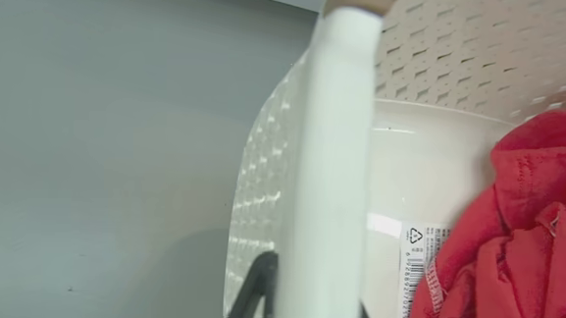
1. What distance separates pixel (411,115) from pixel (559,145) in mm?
73
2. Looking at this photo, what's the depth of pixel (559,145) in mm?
233
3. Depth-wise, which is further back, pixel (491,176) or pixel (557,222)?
pixel (491,176)
